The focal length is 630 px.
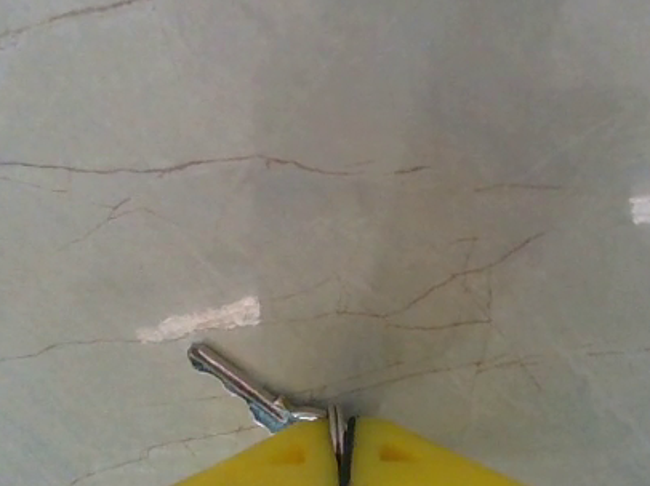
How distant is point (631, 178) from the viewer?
0.07 meters

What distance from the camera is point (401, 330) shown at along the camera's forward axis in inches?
3.41

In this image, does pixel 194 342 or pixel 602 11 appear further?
pixel 194 342

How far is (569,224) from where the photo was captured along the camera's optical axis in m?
0.08

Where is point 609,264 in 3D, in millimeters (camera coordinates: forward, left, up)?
(77, -35, -3)

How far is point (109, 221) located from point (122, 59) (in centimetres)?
2.2

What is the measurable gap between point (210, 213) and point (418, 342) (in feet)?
0.11

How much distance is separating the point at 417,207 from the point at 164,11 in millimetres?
37

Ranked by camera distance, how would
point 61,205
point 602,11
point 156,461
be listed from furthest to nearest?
1. point 156,461
2. point 61,205
3. point 602,11

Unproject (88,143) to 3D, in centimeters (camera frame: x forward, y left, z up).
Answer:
(8.0, 3.0, 1.3)

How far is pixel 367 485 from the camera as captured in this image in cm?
7.2

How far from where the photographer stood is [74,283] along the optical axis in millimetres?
91

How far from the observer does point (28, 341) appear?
0.10 metres

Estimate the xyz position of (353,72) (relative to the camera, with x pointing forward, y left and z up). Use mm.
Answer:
(71, -3, 19)

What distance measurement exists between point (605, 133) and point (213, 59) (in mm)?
45

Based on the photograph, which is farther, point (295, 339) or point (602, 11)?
point (295, 339)

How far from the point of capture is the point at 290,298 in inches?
3.41

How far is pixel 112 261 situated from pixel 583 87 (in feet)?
0.21

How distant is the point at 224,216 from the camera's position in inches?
3.23

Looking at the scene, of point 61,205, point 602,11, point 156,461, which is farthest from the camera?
point 156,461

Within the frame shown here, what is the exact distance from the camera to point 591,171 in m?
0.07

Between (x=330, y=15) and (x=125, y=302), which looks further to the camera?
(x=125, y=302)

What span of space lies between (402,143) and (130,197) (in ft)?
0.12
